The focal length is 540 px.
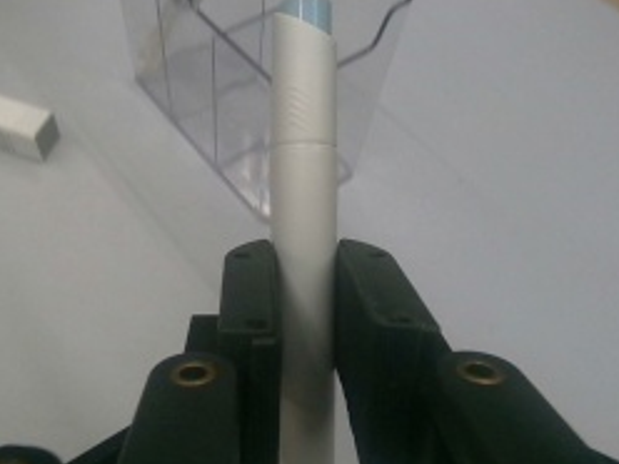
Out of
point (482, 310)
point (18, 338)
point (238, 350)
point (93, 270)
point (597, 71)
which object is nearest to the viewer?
point (238, 350)

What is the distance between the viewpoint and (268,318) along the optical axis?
77 mm

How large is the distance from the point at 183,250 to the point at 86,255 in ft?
0.145

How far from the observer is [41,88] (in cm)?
28.7

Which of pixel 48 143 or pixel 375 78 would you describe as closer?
pixel 375 78

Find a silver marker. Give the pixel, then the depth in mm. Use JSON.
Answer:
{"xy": [305, 203], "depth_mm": 97}

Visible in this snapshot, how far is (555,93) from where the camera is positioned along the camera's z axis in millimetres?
343

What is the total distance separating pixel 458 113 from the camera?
32.2 centimetres

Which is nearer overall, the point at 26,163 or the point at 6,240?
the point at 6,240

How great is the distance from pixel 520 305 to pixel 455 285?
0.030 metres

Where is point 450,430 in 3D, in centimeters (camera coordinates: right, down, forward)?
(1.7, 2.4, 6.6)

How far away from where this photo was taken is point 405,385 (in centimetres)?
7.7

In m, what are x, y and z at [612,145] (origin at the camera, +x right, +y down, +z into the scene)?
(0.168, -0.048, 0.325)

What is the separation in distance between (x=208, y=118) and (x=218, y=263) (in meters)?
0.066

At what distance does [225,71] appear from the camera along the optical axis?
0.209m

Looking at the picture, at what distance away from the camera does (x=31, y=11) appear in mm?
320

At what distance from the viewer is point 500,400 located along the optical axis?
0.066 metres

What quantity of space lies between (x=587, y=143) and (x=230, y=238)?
0.690ft
